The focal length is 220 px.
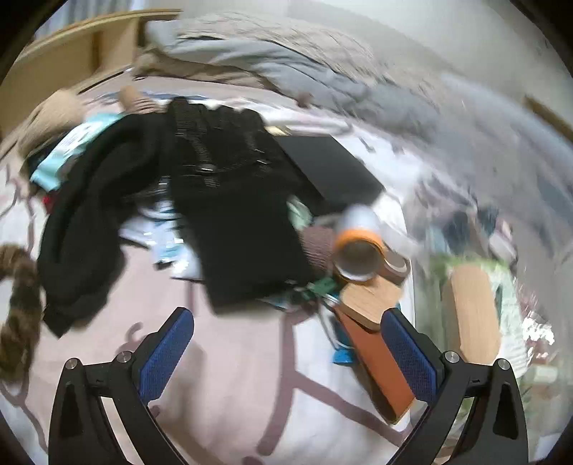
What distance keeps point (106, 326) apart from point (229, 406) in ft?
0.323

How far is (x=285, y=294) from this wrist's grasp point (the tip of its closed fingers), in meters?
0.030

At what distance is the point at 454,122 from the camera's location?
0.426m

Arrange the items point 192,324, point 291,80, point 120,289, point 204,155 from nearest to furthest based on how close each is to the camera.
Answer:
point 192,324, point 120,289, point 204,155, point 291,80

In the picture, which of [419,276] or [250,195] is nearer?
[250,195]

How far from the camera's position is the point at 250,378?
12.2 cm

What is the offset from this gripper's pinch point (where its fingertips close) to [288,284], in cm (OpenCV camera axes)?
(-0.1, -1.2, 1.3)

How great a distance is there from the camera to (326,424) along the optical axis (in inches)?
4.41

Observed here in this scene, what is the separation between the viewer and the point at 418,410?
0.391ft

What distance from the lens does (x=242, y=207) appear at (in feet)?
0.490

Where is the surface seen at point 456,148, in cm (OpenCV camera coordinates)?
(47.7, -27.7, 45.1)

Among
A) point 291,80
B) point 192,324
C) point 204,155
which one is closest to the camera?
point 192,324

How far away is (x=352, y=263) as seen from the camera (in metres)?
0.160

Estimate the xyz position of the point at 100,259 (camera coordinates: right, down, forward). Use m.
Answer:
(-0.138, 0.009, 0.121)

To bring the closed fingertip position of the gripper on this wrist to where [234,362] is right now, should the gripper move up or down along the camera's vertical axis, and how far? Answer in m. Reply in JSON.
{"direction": "down", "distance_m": 0.037}

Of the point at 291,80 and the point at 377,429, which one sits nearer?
the point at 377,429

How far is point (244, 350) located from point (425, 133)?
25.75 inches

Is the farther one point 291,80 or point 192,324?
point 291,80

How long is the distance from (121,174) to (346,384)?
0.233 meters

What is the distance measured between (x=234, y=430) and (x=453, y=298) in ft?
0.596

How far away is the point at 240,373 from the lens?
0.123m

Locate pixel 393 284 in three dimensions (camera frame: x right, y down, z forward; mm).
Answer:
(92, 32, 177)

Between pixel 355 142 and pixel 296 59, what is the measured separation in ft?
1.194

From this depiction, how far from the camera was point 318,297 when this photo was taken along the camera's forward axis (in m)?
0.164

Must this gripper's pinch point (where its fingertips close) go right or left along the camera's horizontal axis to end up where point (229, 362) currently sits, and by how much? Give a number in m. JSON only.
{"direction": "left", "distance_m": 0.038}

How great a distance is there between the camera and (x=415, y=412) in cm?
11.9

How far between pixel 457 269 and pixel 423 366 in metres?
0.135
